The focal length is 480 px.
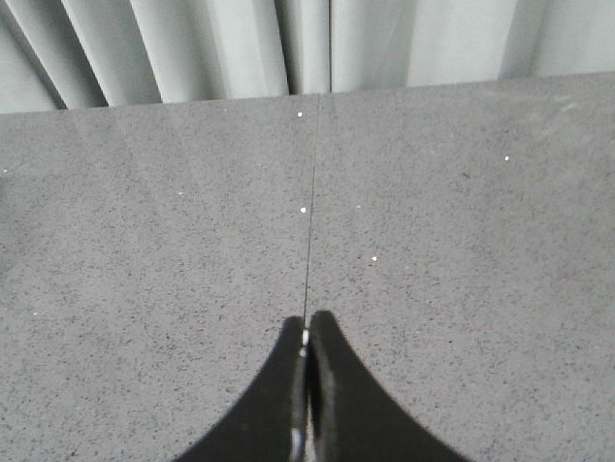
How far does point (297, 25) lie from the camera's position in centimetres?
61.1

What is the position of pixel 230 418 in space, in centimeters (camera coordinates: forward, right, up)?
(7.2, -1.2, -2.8)

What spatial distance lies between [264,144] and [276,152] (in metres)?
0.026

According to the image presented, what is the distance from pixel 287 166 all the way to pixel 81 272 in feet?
0.808

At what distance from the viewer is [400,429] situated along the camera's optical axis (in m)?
0.068

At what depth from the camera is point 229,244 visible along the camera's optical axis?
48.5cm

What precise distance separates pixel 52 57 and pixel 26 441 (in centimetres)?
51.7

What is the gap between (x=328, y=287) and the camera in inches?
17.14

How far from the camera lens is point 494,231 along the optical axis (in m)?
0.460

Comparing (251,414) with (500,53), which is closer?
(251,414)

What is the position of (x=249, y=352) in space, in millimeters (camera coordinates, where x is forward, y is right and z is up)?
(399, -48, -101)

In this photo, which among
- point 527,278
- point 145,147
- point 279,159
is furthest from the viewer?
point 145,147

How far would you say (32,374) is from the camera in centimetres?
40.7

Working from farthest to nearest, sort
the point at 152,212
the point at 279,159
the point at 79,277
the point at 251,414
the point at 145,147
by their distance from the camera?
the point at 145,147
the point at 279,159
the point at 152,212
the point at 79,277
the point at 251,414

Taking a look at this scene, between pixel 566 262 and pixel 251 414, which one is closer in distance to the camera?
pixel 251 414

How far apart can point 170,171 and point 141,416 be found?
0.979 ft

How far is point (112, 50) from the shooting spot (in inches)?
26.34

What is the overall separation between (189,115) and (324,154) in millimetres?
214

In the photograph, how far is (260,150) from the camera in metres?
0.585

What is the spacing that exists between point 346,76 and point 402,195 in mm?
224

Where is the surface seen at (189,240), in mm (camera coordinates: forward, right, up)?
(494, -122, -9)

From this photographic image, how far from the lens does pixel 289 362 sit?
0.292ft

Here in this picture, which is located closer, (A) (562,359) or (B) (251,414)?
(B) (251,414)
